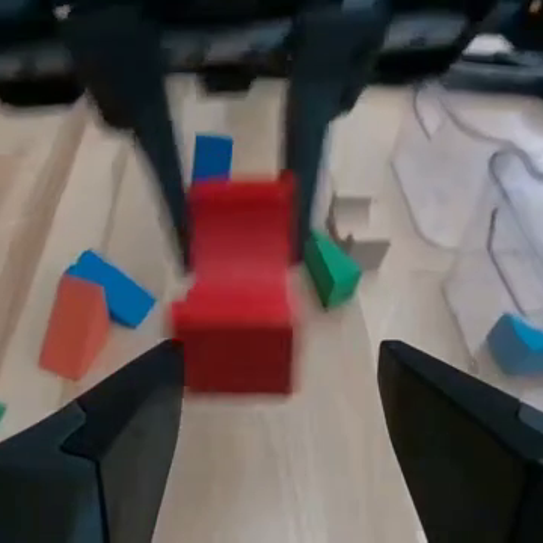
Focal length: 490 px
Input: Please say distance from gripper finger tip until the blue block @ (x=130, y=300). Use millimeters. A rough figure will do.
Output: Around 235 mm, I'd say.
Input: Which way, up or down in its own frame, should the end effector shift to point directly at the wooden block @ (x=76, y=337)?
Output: Shift down.
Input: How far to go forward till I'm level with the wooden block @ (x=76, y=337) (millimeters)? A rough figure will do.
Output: 166 mm forward.
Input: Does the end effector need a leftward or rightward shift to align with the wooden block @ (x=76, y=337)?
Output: Left, judging by the image.
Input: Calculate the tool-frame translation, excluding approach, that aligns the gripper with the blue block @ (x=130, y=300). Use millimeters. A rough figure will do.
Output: It's 82 mm left and 78 mm down.
